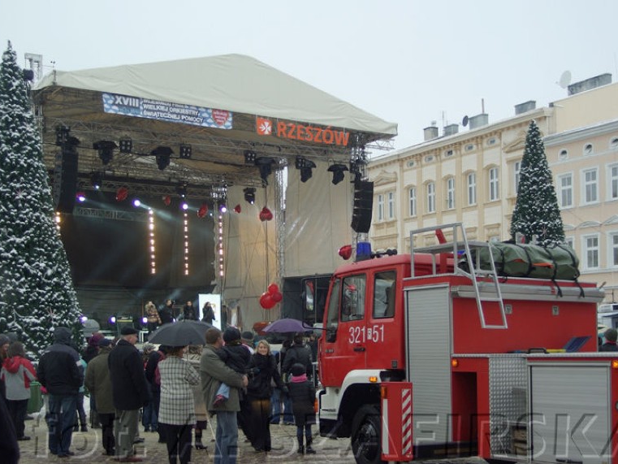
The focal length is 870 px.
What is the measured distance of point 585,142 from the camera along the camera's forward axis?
37.0 m

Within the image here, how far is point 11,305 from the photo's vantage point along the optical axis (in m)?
17.7

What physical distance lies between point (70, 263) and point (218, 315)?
19.5 feet

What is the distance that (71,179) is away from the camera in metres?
21.7

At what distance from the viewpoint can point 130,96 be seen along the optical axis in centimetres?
2095

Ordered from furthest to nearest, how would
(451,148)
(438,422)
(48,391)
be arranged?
(451,148) > (48,391) > (438,422)

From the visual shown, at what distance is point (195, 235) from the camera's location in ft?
107

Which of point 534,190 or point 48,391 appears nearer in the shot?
point 48,391

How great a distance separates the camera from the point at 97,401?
36.7 ft

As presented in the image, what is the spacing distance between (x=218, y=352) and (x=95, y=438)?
19.4 feet

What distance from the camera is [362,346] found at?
9.70 metres

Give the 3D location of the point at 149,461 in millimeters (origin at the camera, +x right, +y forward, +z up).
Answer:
(-2062, 11263, -2967)

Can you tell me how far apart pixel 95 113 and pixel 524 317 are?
1587 centimetres

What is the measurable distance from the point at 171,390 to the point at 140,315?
24.4m

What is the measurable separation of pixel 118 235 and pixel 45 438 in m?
18.8

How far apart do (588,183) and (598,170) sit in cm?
81

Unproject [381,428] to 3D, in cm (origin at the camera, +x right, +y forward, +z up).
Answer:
(75, 901, -204)

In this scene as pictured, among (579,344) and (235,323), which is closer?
(579,344)

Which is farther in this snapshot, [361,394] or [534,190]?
[534,190]

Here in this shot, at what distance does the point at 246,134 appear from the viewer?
2461cm

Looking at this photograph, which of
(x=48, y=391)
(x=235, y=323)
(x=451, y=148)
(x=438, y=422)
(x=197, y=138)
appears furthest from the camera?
(x=451, y=148)

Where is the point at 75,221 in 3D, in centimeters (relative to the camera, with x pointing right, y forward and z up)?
(-839, 3118, 38)

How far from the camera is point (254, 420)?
11819 mm
